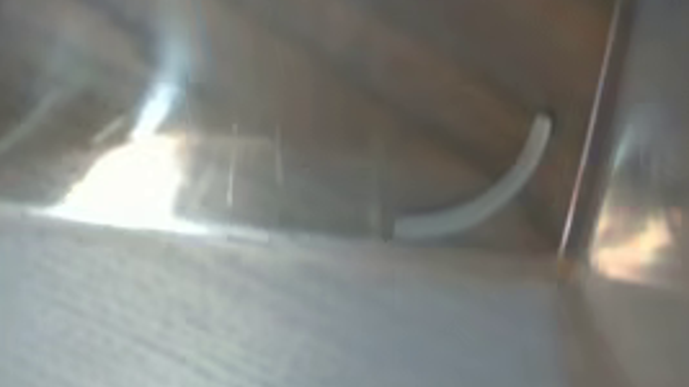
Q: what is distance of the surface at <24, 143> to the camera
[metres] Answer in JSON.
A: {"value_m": 0.182}
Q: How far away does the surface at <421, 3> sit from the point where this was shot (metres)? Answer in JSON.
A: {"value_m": 0.161}
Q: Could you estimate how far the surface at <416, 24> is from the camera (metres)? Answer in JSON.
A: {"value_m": 0.163}
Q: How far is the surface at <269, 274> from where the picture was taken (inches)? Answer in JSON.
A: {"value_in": 7.1}
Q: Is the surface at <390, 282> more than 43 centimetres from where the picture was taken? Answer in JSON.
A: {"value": false}
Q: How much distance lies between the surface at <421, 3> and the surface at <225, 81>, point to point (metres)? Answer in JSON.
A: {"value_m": 0.043}
